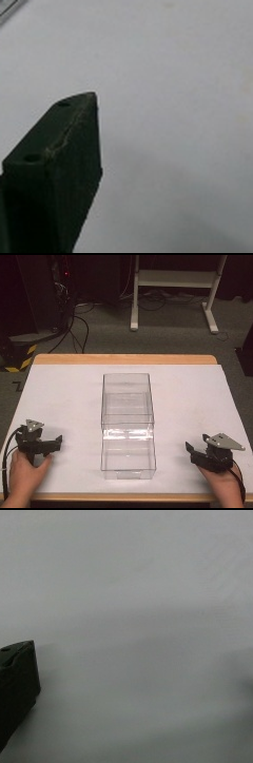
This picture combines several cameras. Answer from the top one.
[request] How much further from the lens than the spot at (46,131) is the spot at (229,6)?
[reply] 11.9 cm
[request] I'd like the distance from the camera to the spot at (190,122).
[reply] 16.0 cm
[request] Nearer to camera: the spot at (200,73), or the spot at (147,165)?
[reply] The spot at (147,165)
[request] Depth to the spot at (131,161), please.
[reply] 15.3 cm
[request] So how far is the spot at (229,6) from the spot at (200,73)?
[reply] 5.2 cm
